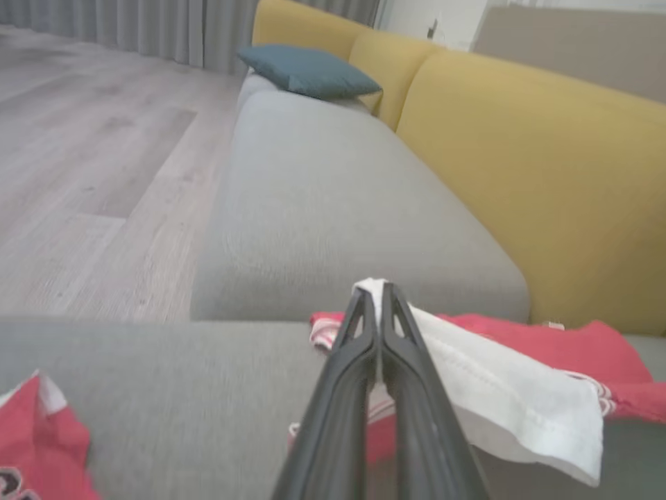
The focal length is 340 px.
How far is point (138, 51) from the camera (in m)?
2.705
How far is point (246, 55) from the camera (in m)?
1.416
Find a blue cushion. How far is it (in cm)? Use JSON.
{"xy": [306, 69], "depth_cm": 135.3}
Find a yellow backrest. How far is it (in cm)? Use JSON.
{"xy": [577, 180], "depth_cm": 61.1}
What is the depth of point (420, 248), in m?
0.561
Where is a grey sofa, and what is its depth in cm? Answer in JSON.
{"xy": [320, 188], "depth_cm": 61.5}
